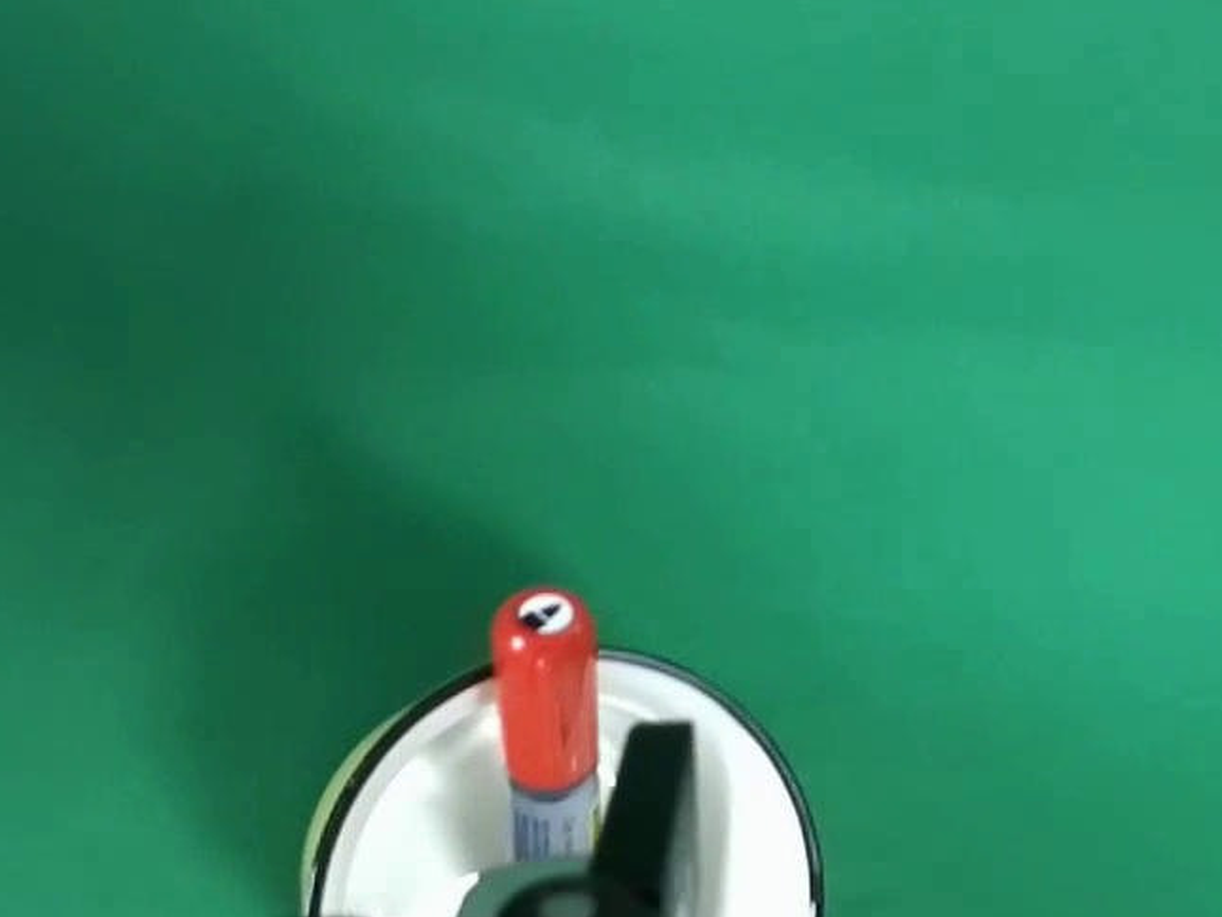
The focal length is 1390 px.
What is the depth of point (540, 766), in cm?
24.4
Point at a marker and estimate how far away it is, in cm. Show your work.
Pixel: (546, 645)
Opposite edges: (502, 728), (597, 718)
Size in pixels = sqrt((597 - 502)^2 + (728 - 718)^2) = 96 px
True size ≈ 1.6 cm
Depth = focal length * true size / size in pixels = 1390 * 1.6 / 96 = 23.2 cm
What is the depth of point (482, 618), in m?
0.33
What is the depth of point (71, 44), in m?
0.30
